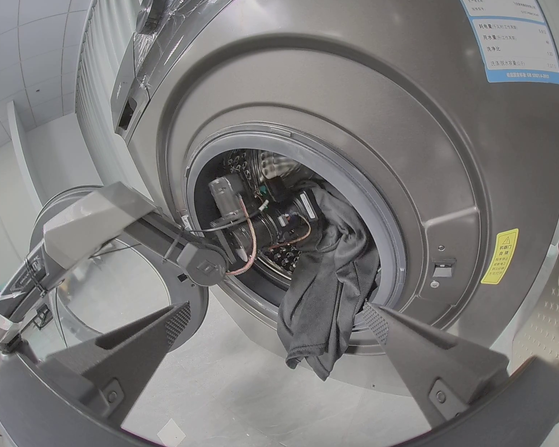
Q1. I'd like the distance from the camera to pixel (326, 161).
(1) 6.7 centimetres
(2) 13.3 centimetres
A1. 2

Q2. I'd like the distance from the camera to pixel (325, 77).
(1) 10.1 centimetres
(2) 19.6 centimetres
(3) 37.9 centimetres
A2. 1

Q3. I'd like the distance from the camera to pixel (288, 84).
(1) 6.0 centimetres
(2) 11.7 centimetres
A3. 2

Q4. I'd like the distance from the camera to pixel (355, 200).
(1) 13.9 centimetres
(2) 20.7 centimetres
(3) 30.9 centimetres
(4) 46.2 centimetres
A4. 1

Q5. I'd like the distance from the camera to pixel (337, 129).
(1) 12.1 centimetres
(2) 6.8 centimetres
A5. 1

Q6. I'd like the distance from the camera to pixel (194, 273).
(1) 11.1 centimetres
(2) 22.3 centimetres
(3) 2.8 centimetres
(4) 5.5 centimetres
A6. 2

